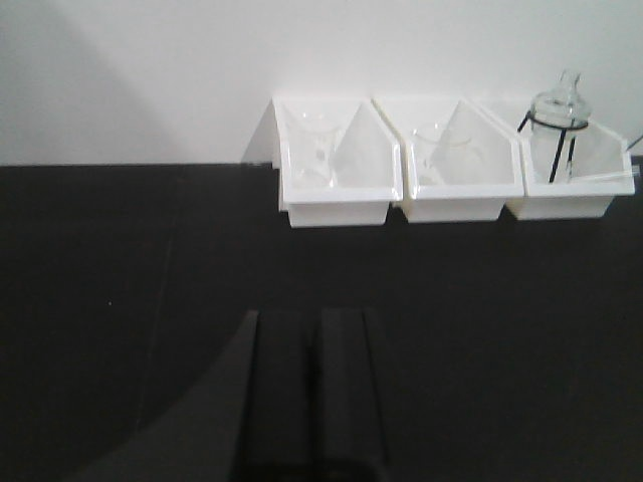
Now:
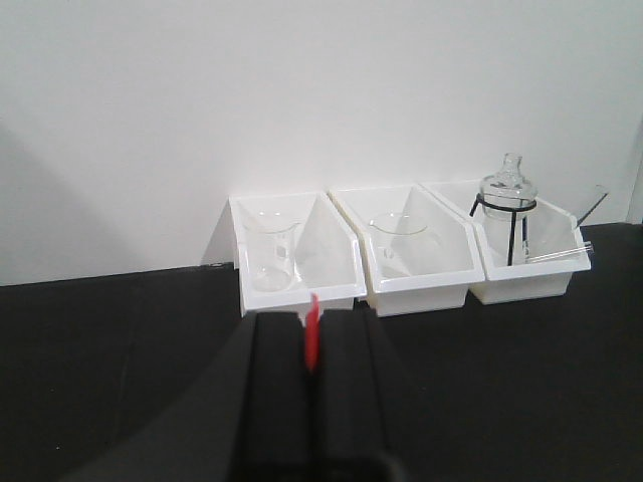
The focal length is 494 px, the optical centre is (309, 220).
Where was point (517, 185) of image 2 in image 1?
[571, 103]
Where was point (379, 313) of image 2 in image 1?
[411, 219]
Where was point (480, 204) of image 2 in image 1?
[530, 120]
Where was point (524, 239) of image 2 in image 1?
[570, 159]
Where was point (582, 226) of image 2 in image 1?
[630, 152]
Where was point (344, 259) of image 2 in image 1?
[383, 164]
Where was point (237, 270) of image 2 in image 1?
[277, 168]
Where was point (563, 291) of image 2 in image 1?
[601, 214]
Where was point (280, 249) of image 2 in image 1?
[320, 153]
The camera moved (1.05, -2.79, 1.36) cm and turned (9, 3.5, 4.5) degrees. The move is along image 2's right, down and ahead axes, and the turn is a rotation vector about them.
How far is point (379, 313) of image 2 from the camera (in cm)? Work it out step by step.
In image 1: (411, 219)
Lens distortion: small
Corrected for the turn = (411, 219) rotated by (-9, -3.5, -4.5) degrees = (383, 290)
Disparity in y = 290 - 313 = -23 px
Pixels from centre = 290 - 220 = 70 px
Depth = (focal length * move down - pixels from centre * move ahead) / disparity = (494 * (-2.79) - 70 * 1.36) / (-23) = (-1378.26 - 95.2) / (-23) = -1473.46 / (-23) = 64.1 cm
